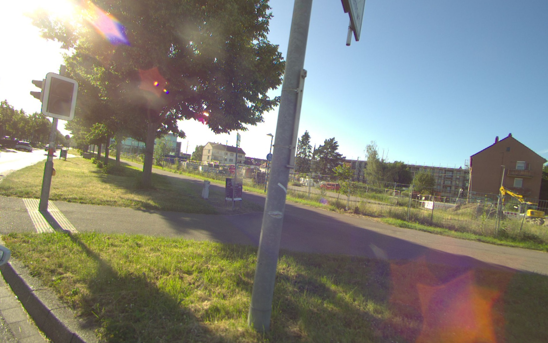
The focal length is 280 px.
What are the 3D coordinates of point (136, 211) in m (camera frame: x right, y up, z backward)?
(-4.19, -0.93, -8.52)

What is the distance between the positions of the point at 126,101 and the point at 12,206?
21.9ft

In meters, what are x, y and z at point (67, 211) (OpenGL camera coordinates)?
(-5.37, -0.80, -7.27)

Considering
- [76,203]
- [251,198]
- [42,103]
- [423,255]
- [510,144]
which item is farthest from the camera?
[510,144]

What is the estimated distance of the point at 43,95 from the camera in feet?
21.2

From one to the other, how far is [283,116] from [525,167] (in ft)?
197

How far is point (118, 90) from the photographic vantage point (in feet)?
46.2

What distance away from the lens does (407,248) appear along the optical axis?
27.3 ft

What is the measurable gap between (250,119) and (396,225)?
7.86m

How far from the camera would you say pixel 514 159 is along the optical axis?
47.2 meters

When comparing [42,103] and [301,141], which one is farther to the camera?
[42,103]

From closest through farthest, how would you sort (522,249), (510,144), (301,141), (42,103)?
(301,141), (42,103), (522,249), (510,144)

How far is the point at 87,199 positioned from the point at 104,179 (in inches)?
316

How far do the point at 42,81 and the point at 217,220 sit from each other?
5.45 metres

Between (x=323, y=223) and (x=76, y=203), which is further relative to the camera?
(x=323, y=223)

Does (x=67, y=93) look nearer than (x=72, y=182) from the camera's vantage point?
Yes

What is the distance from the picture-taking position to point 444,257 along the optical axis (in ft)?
25.1

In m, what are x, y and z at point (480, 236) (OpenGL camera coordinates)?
(8.48, -2.29, -11.66)

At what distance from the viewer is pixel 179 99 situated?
11.4 metres

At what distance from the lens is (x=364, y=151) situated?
69.4 meters

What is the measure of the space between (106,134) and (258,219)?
9.15 meters

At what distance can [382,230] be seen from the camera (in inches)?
428

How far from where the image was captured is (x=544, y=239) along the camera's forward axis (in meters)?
11.9
